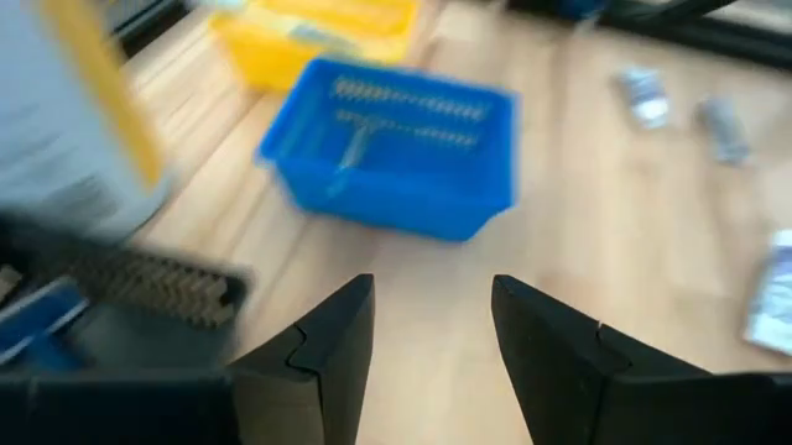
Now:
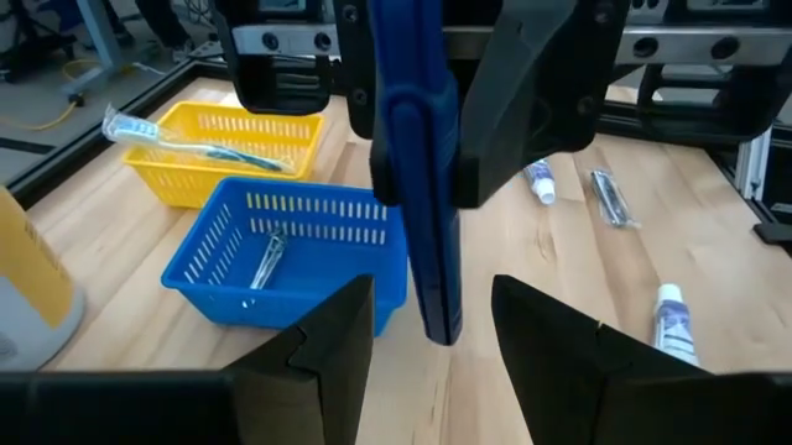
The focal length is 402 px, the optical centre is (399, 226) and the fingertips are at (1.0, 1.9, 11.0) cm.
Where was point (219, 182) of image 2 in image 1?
[308, 62]
